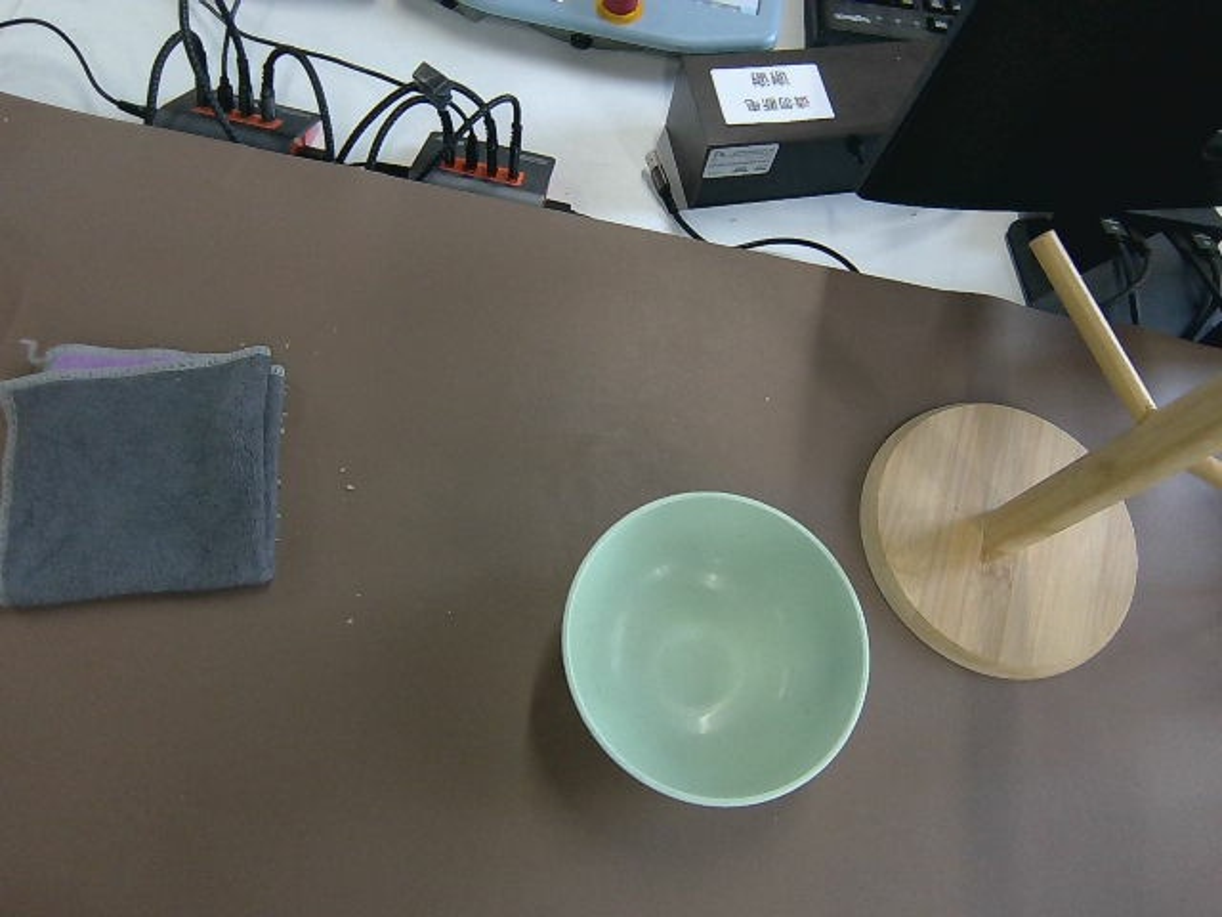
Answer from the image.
- When the wooden stand at (999, 539) is dragged toward the photo's centre, which side of it leads, left or right?
- left
- If a printed copy of the photo were rotated by 180 degrees once, where would the wooden stand at (999, 539) be, left or right?
- left
